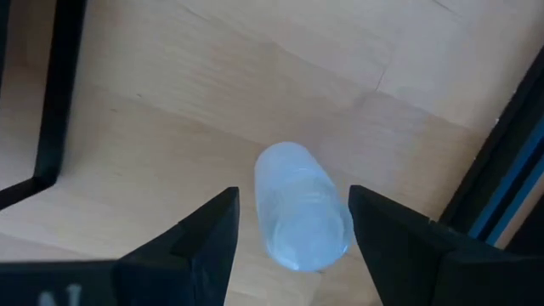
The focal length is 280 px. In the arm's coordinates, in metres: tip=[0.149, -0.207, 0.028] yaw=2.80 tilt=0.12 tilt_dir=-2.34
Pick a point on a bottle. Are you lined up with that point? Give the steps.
Bottle: at (304, 217)
Where the gripper would land: (297, 196)
Offset right in the image ≈ 0.001 m
Offset up in the image ≈ 0.000 m
Image right, in the arm's axes = (cos(yaw), sin(yaw)) = (cos(2.80), sin(2.80)) = (-0.942, 0.335)
Image up, in the arm's axes = (-sin(yaw), cos(yaw)) = (-0.335, -0.942)
Move = offset right * image right + offset up * image up = 0.001 * (-0.942, 0.335) + 0.000 * (-0.335, -0.942) = (-0.001, 0.000) m
New position = tip + move = (0.149, -0.207) + (-0.001, 0.000) = (0.148, -0.207) m
Distance to move = sqrt((-0.001)^2 + 0.000^2) = 0.001 m
Lined up (within 0.02 m)? 0.001 < 0.02, so yes
